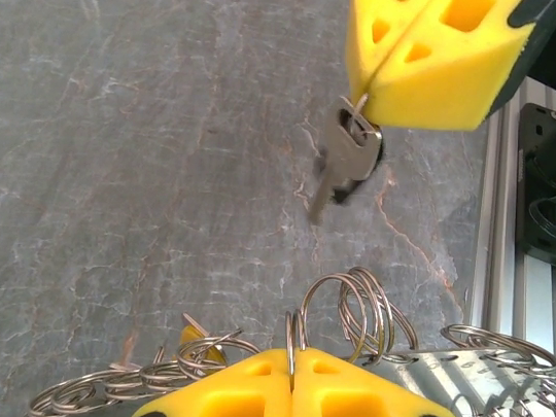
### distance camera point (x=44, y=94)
From the look of it, point (x=44, y=94) is 340 mm from the camera.

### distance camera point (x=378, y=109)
From the look of it, point (x=378, y=109) is 106 mm from the camera.

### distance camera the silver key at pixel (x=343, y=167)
From the look of it, the silver key at pixel (x=343, y=167) is 118 mm from the camera.

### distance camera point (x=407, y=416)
From the look of it, point (x=407, y=416) is 62 mm from the camera.

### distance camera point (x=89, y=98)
From the look of it, point (x=89, y=98) is 346 mm from the camera.

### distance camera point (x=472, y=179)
From the look of it, point (x=472, y=179) is 355 mm from the camera.

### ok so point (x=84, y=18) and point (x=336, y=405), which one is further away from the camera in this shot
When point (x=84, y=18) and point (x=336, y=405) are compared by camera distance, the farther is point (x=84, y=18).

